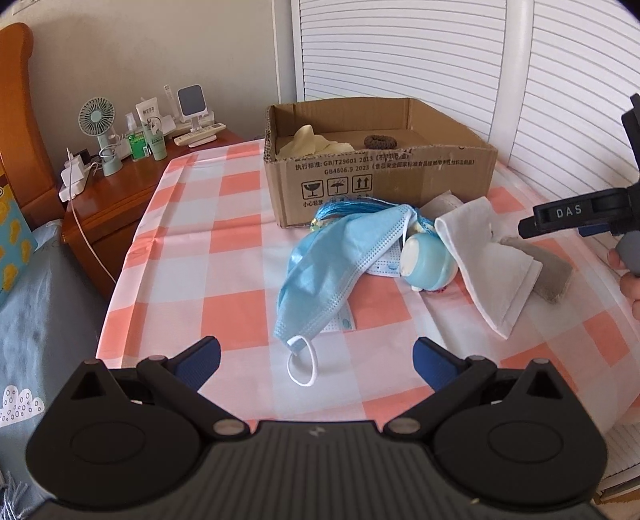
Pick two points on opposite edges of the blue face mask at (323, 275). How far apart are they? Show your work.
Actual size ≈ 5.4 cm
Opposite edges: (290, 255), (350, 292)
Size in the image = √((350 − 290)² + (292 − 255)²) = 70 px
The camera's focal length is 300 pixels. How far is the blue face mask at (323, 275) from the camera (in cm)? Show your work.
Distance = focal length × actual size / size in the image = 300 × 5.4 / 70 = 23.1 cm
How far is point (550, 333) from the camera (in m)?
0.192
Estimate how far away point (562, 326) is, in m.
0.194
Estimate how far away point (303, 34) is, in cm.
75.5
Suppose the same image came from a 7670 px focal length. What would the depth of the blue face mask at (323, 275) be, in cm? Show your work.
Distance = focal length × actual size / size in the image = 7670 × 5.4 / 70 = 591.7 cm
